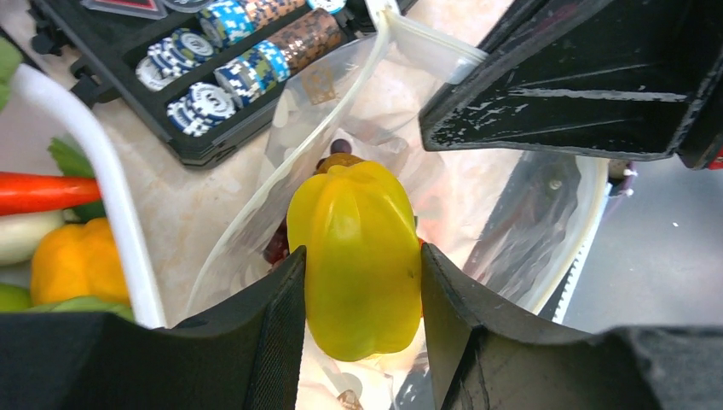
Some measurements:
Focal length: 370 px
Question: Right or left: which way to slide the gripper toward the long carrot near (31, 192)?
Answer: Left, I think.

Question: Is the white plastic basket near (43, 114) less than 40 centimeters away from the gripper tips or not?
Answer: Yes

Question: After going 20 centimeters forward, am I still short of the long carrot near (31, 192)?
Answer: No

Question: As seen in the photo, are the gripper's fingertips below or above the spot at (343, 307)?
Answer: In the photo, the gripper's fingertips are above the spot at (343, 307).

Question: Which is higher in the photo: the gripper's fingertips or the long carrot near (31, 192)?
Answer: In the photo, the long carrot near (31, 192) appears higher than the gripper's fingertips.

